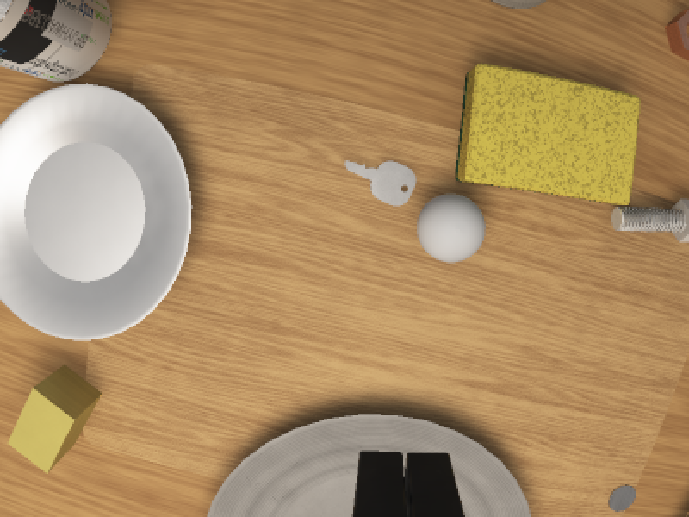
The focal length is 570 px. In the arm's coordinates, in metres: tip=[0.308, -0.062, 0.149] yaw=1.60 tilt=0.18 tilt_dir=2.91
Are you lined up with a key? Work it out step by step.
Key: at (386, 181)
Going straight down, the gripper lands at: (363, 281)
Gap right in the image: about 0.011 m
Gap up in the image: about 0.062 m
Image right, in the arm's axes = (cos(yaw), sin(yaw)) = (cos(1.60), sin(1.60)) = (-0.029, 1.000)
Image up, in the arm's axes = (-sin(yaw), cos(yaw)) = (-1.000, -0.029)
Move = gap right * image right + gap up * image up = 0.011 * (-0.029, 1.000) + 0.062 * (-1.000, -0.029) = (-0.062, 0.009) m
New position = tip + move = (0.308, -0.062) + (-0.062, 0.009) = (0.246, -0.053) m
Length of the move = sqrt((-0.062)^2 + 0.009^2) = 0.063 m
Lined up (within 0.02 m)? 0.063 >= 0.02, so no
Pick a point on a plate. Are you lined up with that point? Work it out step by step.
Plate: at (307, 514)
Going straight down, the gripper lands at: (363, 281)
Gap right in the image: about -0.034 m
Gap up in the image: about -0.165 m
Image right, in the arm's axes = (cos(yaw), sin(yaw)) = (cos(1.60), sin(1.60)) = (-0.029, 1.000)
Image up, in the arm's axes = (-sin(yaw), cos(yaw)) = (-1.000, -0.029)
Move = gap right * image right + gap up * image up = -0.034 * (-0.029, 1.000) + (-0.165) * (-1.000, -0.029) = (0.166, -0.029) m
New position = tip + move = (0.308, -0.062) + (0.166, -0.029) = (0.474, -0.091) m
Length of the move = sqrt(0.166^2 + (-0.029)^2) = 0.169 m
Lined up (within 0.02 m)? 0.169 >= 0.02, so no
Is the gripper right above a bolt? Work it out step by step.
Bolt: at (672, 219)
Going straight down, the gripper lands at: (363, 281)
Gap right in the image: about 0.197 m
Gap up in the image: about 0.052 m
Image right, in the arm's axes = (cos(yaw), sin(yaw)) = (cos(1.60), sin(1.60)) = (-0.029, 1.000)
Image up, in the arm's axes = (-sin(yaw), cos(yaw)) = (-1.000, -0.029)
Move = gap right * image right + gap up * image up = 0.197 * (-0.029, 1.000) + 0.052 * (-1.000, -0.029) = (-0.058, 0.195) m
New position = tip + move = (0.308, -0.062) + (-0.058, 0.195) = (0.250, 0.133) m
Length of the move = sqrt((-0.058)^2 + 0.195^2) = 0.203 m
Lined up (within 0.02 m)? 0.203 >= 0.02, so no
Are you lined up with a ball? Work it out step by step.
Ball: at (450, 228)
Going straight down, the gripper lands at: (363, 281)
Gap right in the image: about 0.044 m
Gap up in the image: about 0.038 m
Image right, in the arm's axes = (cos(yaw), sin(yaw)) = (cos(1.60), sin(1.60)) = (-0.029, 1.000)
Image up, in the arm's axes = (-sin(yaw), cos(yaw)) = (-1.000, -0.029)
Move = gap right * image right + gap up * image up = 0.044 * (-0.029, 1.000) + 0.038 * (-1.000, -0.029) = (-0.039, 0.043) m
New position = tip + move = (0.308, -0.062) + (-0.039, 0.043) = (0.269, -0.019) m
Length of the move = sqrt((-0.039)^2 + 0.043^2) = 0.058 m
Lined up (within 0.02 m)? 0.058 >= 0.02, so no
